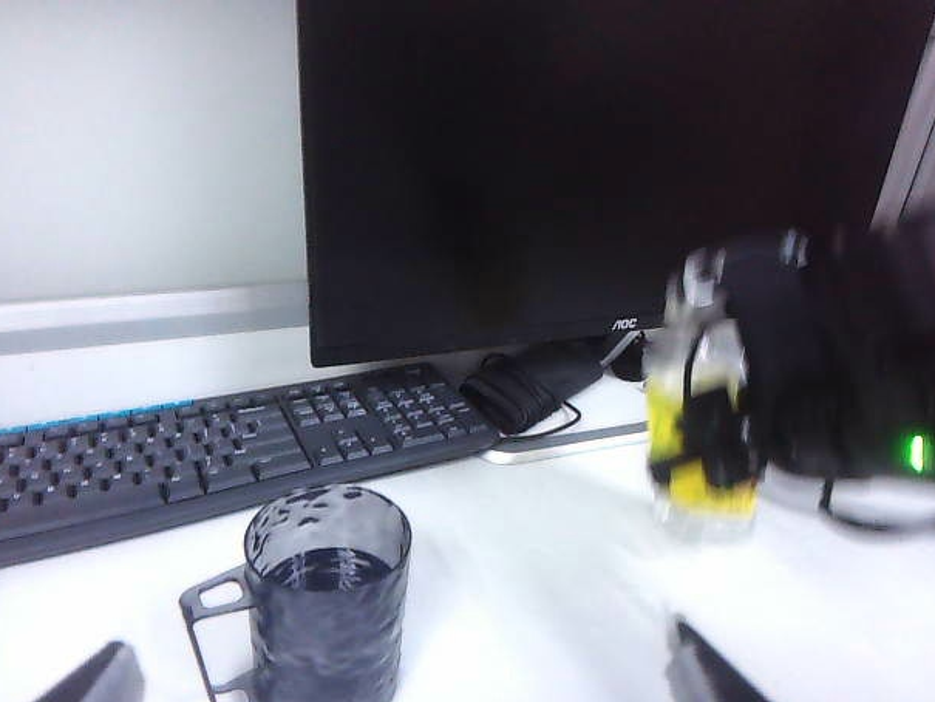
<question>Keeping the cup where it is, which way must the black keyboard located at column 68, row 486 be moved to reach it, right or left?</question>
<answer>right</answer>
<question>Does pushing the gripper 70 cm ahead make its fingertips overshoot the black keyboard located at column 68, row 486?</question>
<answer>yes</answer>
